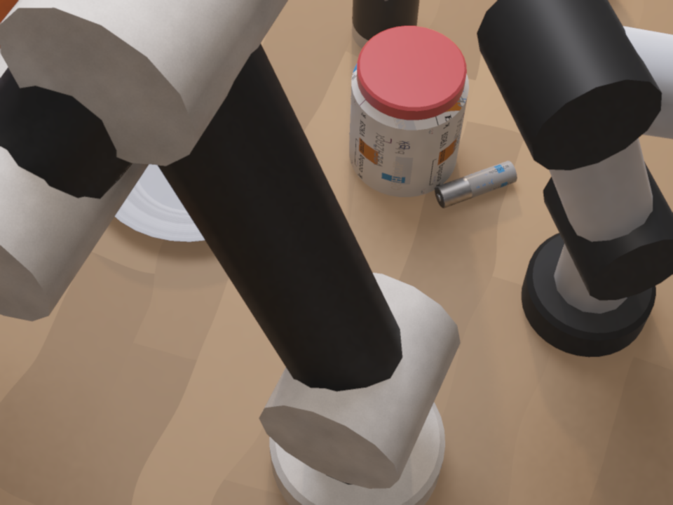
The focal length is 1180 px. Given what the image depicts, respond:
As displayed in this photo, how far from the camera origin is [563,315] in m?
0.852

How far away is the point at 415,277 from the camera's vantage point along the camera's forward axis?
90.7 centimetres

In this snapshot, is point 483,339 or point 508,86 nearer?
point 508,86

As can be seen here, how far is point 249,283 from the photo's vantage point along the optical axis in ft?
1.976

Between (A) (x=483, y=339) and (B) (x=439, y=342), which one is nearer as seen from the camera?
(B) (x=439, y=342)

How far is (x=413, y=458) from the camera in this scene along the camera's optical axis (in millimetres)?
794

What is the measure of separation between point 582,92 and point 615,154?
0.097m

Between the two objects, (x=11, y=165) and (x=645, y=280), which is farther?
(x=645, y=280)

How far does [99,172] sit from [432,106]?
1.230 feet

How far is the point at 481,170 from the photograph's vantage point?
0.941 meters

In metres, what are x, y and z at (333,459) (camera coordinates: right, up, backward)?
(-0.002, -0.125, -0.712)

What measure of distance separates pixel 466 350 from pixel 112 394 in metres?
0.261

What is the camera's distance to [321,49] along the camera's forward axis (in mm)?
1024

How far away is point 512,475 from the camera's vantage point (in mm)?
825

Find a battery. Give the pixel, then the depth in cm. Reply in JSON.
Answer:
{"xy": [475, 184], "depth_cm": 93.2}

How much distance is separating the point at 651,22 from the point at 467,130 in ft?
0.687

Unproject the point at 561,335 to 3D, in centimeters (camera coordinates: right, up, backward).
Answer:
(16.3, -6.0, -85.5)

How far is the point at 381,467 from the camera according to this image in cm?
68.9
